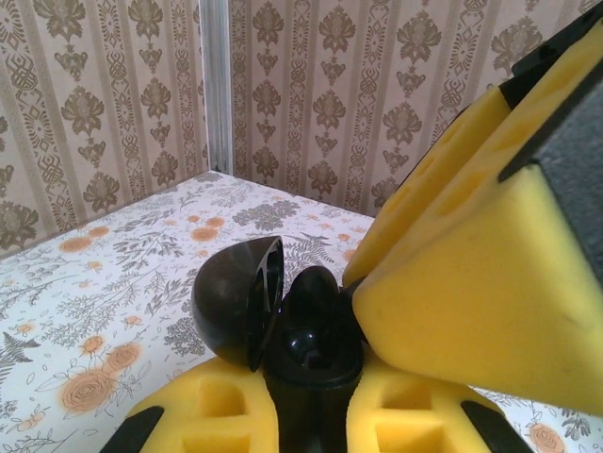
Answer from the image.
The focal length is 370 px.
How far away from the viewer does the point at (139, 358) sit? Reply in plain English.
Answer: The camera sees the point at (139, 358) at a depth of 36.6 centimetres.
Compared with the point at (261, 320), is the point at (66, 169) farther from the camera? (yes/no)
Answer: Yes
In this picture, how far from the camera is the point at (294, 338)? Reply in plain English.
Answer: The point at (294, 338) lies at roughly 8.0 centimetres from the camera.
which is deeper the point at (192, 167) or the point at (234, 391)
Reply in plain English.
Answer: Between the point at (192, 167) and the point at (234, 391), the more distant from the lens is the point at (192, 167).
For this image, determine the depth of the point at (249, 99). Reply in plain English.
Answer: The camera sees the point at (249, 99) at a depth of 76.8 centimetres.
